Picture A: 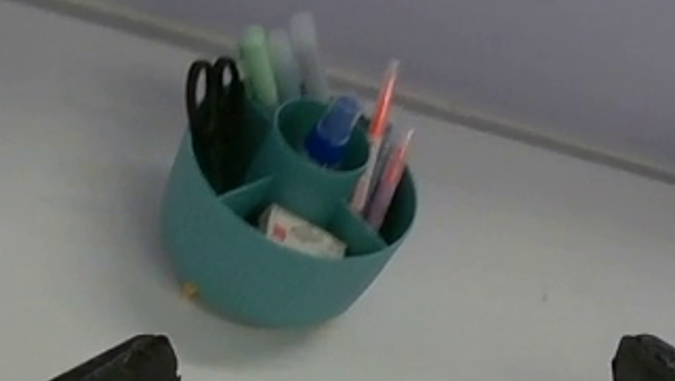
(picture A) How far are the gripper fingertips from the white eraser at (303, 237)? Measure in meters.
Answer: approx. 0.337m
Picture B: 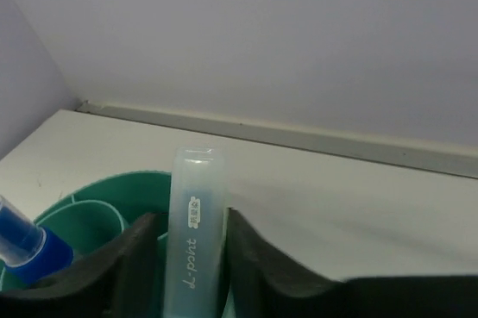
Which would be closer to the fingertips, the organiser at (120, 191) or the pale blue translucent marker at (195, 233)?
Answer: the pale blue translucent marker
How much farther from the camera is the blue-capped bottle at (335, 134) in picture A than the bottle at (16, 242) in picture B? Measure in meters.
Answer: 0.346m
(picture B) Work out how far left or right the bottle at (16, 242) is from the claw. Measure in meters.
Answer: left 0.068m
